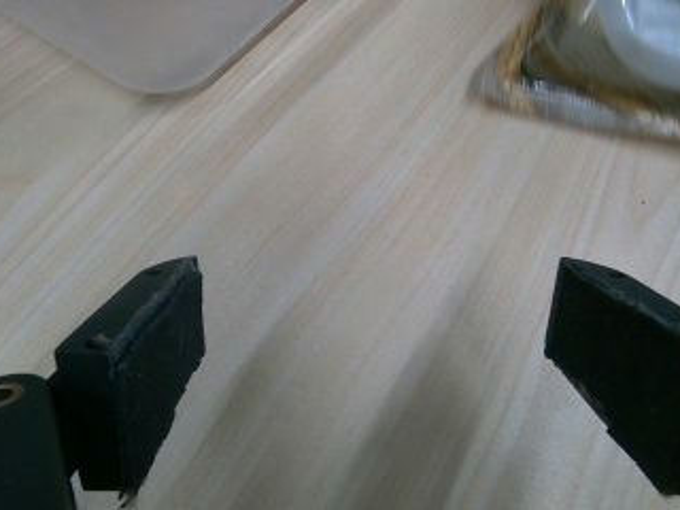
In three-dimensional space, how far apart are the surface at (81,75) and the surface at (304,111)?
I get 8.1 cm.
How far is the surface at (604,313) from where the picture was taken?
The camera is 7.8 cm from the surface at (604,313).
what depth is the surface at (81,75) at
Roughly 16.2 cm.
